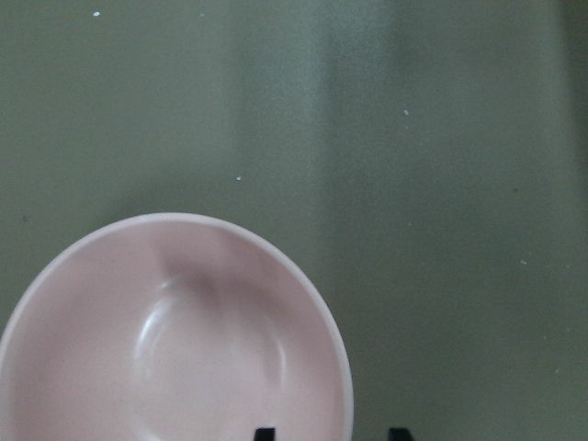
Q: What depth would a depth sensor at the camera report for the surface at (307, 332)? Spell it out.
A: Eighteen centimetres
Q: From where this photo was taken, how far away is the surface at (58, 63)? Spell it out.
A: Twenty-four centimetres
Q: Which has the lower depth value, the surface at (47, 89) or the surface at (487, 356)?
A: The surface at (487, 356)
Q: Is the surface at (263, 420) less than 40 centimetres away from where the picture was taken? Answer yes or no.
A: Yes
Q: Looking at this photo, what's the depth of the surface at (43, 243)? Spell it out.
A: Twenty-three centimetres
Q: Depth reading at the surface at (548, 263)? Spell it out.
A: Twenty centimetres
